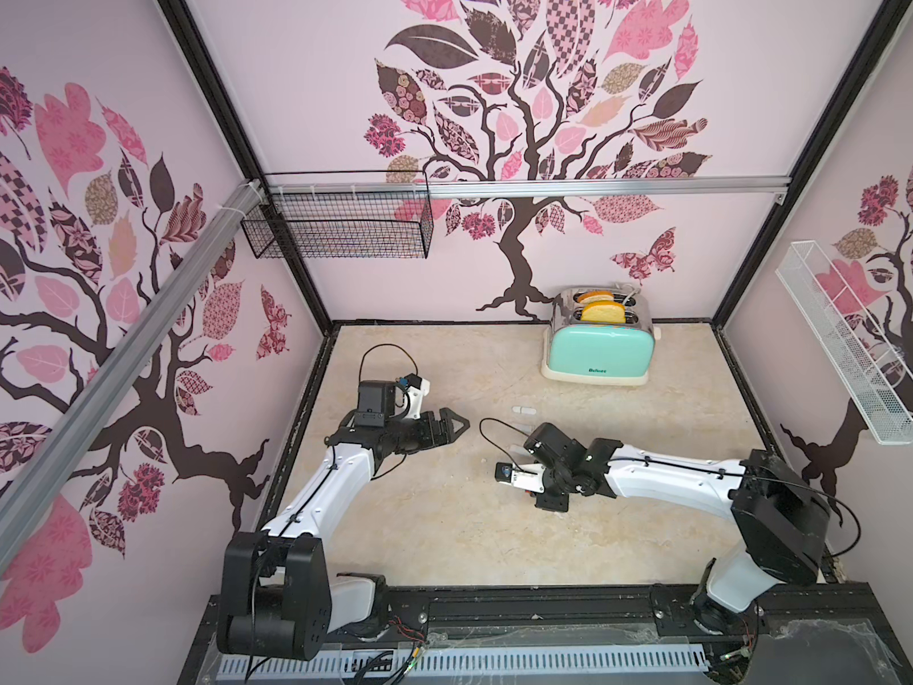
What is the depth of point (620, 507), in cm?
88.4
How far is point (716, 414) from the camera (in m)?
1.03
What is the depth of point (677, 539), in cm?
84.4
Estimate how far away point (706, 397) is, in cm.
106.6
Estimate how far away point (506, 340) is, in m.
1.20
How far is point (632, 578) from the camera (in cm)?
80.1
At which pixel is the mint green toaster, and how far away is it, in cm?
(594, 338), 98.3 cm
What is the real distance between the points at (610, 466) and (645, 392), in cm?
52.6
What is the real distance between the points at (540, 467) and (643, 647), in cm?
35.7
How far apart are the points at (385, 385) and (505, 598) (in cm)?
46.4
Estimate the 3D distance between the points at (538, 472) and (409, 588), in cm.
34.2
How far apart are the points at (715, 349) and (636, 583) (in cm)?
68.9
